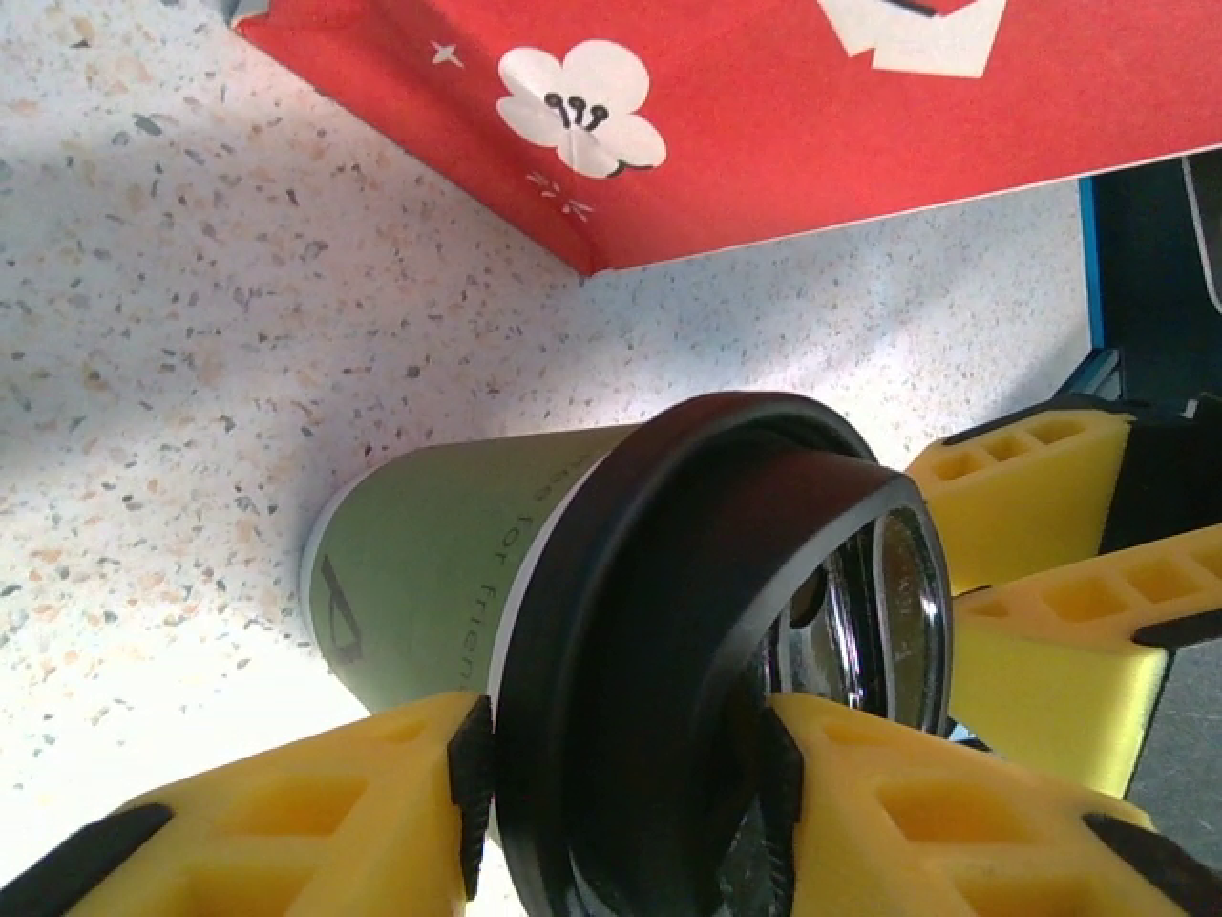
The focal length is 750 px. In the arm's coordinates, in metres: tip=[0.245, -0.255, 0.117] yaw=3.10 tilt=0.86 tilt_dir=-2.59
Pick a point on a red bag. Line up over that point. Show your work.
Red bag: at (638, 132)
Where the gripper would land: (621, 730)
Offset right in the picture ≈ 0.043 m
Offset up in the picture ≈ 0.098 m
Picture right, in the arm's axes = (cos(yaw), sin(yaw)) = (cos(3.10), sin(3.10)) = (-0.999, 0.042)
Picture up, in the arm's axes = (-sin(yaw), cos(yaw)) = (-0.042, -0.999)
Move = offset right * picture right + offset up * picture up = 0.043 * (-0.999, 0.042) + 0.098 * (-0.042, -0.999) = (-0.047, -0.096) m
New position = tip + move = (0.245, -0.255) + (-0.047, -0.096) = (0.198, -0.351) m
Length of the move = sqrt((-0.047)^2 + (-0.096)^2) = 0.107 m
Lined up before the move (within 0.02 m)? 0.107 >= 0.02, so no
